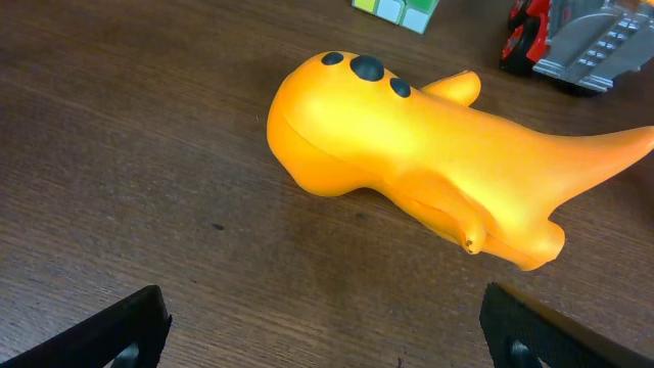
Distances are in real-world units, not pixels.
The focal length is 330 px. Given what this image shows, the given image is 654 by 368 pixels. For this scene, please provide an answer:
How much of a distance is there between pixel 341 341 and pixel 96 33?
0.243 m

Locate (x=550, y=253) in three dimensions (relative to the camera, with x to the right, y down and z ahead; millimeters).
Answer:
(93, 29, 138)

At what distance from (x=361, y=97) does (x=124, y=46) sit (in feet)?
0.582

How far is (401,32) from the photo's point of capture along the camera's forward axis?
9.37 inches

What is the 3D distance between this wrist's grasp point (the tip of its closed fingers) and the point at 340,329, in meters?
0.072

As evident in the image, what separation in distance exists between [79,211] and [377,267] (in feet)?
0.513

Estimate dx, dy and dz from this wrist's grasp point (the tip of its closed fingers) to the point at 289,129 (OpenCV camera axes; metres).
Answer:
(-0.015, -0.056, 0.040)

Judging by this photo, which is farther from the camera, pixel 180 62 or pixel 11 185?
pixel 180 62

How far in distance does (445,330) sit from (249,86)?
0.579ft

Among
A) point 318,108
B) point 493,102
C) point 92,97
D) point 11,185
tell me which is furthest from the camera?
point 493,102

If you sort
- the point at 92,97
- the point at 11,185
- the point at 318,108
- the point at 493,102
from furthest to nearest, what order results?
the point at 493,102 > the point at 92,97 > the point at 11,185 > the point at 318,108

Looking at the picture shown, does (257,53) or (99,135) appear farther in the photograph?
(257,53)

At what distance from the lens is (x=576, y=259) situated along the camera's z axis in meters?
0.181

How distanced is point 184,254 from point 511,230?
15.0 centimetres

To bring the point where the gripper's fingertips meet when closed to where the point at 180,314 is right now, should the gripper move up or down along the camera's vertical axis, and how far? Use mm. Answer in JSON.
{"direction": "down", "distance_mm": 27}

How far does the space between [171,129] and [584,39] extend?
23.1 cm

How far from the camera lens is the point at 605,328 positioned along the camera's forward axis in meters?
0.167

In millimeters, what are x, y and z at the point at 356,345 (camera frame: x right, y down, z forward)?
(13, 75, 155)

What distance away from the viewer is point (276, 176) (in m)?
0.186

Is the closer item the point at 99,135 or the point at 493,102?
the point at 99,135

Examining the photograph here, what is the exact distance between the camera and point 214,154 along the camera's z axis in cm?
18.8

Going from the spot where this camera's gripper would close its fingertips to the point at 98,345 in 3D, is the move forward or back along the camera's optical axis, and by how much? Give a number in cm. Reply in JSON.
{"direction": "back", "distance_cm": 2.8}

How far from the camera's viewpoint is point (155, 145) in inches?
7.36

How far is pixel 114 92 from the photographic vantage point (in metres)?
0.199

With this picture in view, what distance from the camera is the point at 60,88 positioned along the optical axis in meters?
0.197

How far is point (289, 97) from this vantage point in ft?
0.439

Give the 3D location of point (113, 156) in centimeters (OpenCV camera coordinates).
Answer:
(-11.9, -1.5, 18.2)
